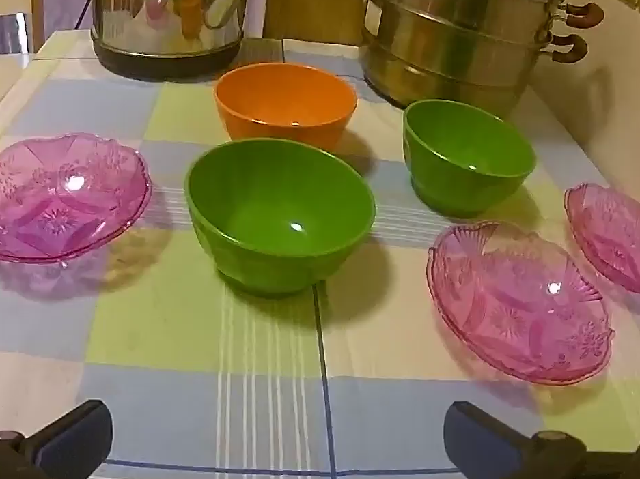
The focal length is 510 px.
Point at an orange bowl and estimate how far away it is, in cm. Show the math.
Location: (270, 99)
Endpoints: (215, 95), (352, 112)
Size in the image = sqrt((352 - 215)**2 + (112 - 95)**2) = 138 px
True size ~ 14.5 cm
Depth = focal length * true size / size in the image = 510 * 14.5 / 138 = 53.6 cm
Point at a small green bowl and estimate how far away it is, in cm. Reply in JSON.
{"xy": [471, 146], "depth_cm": 54.3}
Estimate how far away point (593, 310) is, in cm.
39.3
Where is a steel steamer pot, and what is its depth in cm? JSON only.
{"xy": [464, 7], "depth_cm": 52.3}
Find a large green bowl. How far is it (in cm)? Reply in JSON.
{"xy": [278, 211], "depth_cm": 45.2}
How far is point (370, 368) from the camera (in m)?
0.375
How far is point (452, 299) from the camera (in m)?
0.422
